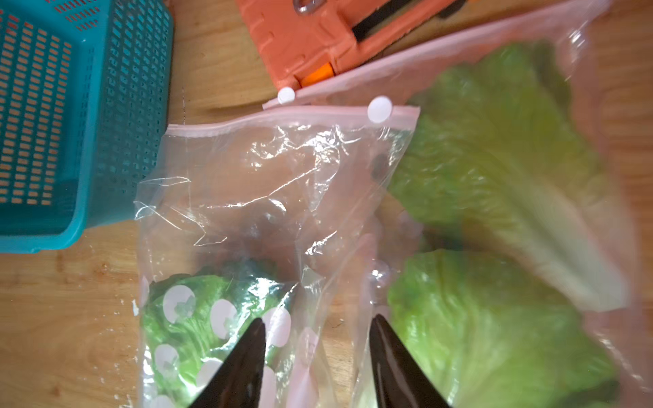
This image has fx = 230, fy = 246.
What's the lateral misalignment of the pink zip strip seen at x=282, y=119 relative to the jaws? Just about 3.5cm left.
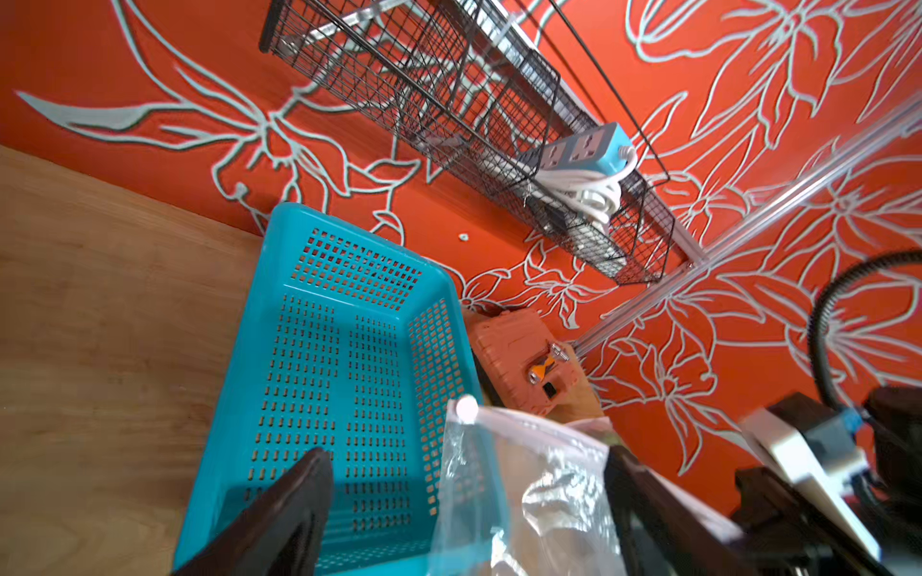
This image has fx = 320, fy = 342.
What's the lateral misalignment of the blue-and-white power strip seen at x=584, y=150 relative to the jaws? Just about 12.5cm right.
